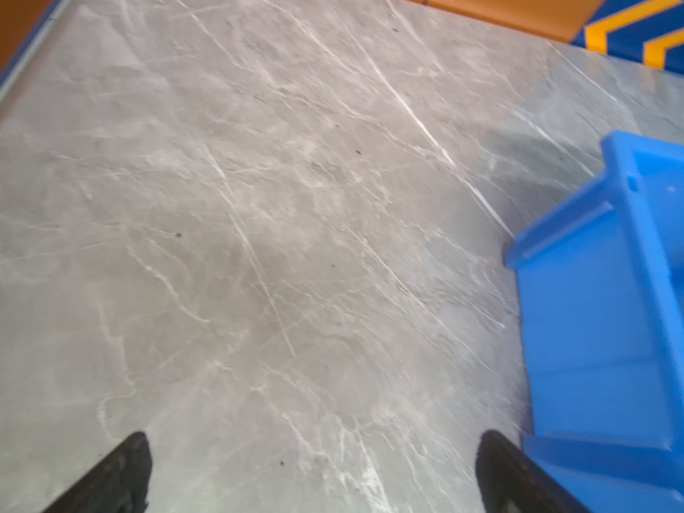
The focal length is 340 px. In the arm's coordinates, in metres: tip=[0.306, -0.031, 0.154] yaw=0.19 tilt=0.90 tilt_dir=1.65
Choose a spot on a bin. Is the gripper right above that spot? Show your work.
Bin: at (663, 267)
Going straight down, the gripper lands at: (286, 436)
Offset right in the image ≈ 0.185 m
Offset up in the image ≈ 0.073 m
Image right, in the arm's axes = (cos(yaw), sin(yaw)) = (cos(0.19), sin(0.19)) = (0.982, 0.189)
Image up, in the arm's axes = (-sin(yaw), cos(yaw)) = (-0.189, 0.982)
Move = offset right · image right + offset up · image up = 0.185 · (0.982, 0.189) + 0.073 · (-0.189, 0.982) = (0.168, 0.107) m
Goal = tip + move = (0.306, -0.031) + (0.168, 0.107) = (0.474, 0.076) m
Length of the move = √(0.168² + 0.107²) = 0.199 m
Lined up (within 0.02 m)? 0.199 ≥ 0.02, so no
